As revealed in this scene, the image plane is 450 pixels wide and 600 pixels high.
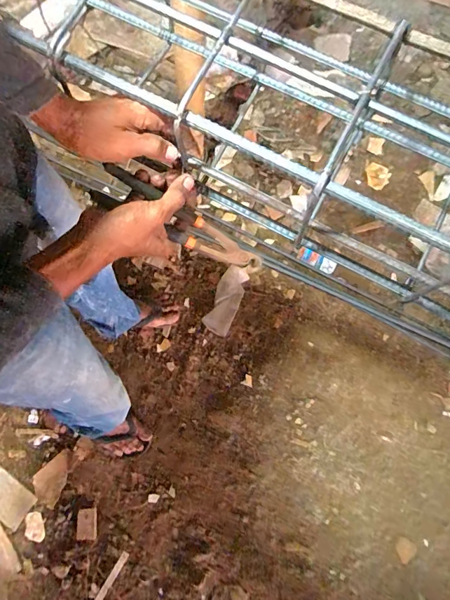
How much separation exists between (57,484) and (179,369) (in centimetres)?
43.9

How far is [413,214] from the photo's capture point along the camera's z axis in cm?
137.6

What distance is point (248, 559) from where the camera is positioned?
3.442ft

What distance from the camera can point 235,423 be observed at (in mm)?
1138

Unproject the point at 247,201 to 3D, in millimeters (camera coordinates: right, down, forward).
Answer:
(78, -346, 1405)

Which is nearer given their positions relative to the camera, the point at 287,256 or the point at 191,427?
the point at 191,427

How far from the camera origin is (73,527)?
3.425ft

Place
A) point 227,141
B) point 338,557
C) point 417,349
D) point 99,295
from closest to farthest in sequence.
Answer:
1. point 227,141
2. point 99,295
3. point 338,557
4. point 417,349

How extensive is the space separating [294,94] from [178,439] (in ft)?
2.990

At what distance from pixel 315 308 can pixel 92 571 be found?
93.4 cm

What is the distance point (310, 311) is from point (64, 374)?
83.6 cm

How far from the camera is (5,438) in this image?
1.111m

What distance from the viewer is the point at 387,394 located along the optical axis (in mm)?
1159

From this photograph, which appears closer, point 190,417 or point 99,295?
point 99,295

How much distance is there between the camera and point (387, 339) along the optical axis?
1.217 metres

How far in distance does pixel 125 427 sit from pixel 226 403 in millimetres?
288

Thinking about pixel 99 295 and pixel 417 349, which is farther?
pixel 417 349

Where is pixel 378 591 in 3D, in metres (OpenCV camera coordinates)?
(0.392, 0.746, 1.024)

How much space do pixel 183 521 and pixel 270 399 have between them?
1.302ft

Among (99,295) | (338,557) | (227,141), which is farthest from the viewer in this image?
(338,557)

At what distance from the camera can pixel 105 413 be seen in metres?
0.771

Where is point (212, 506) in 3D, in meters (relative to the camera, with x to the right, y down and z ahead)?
(-0.033, 0.560, 1.084)

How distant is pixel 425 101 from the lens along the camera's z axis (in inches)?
18.10
